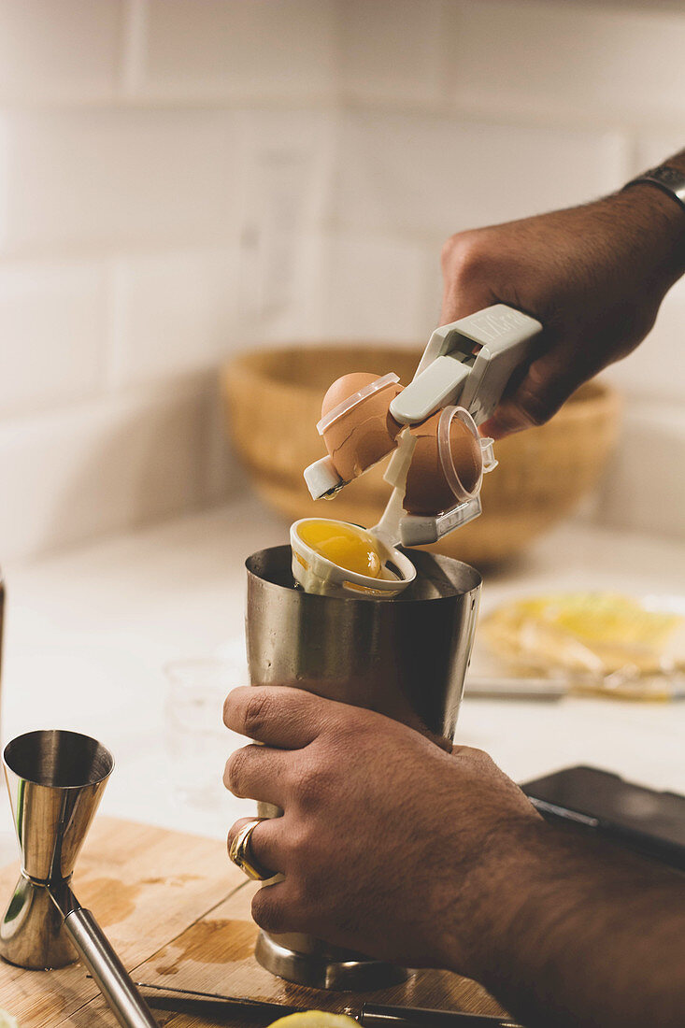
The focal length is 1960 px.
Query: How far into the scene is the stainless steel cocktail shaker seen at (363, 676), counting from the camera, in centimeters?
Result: 74.1 centimeters
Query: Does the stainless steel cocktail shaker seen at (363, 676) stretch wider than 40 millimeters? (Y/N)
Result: Y
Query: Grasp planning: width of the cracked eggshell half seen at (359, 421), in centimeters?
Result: 4.2 centimeters
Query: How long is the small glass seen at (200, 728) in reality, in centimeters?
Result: 7.5 centimeters
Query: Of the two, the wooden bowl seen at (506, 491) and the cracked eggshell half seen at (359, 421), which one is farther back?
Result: the wooden bowl
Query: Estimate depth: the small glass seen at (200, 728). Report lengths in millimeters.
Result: 970 millimeters
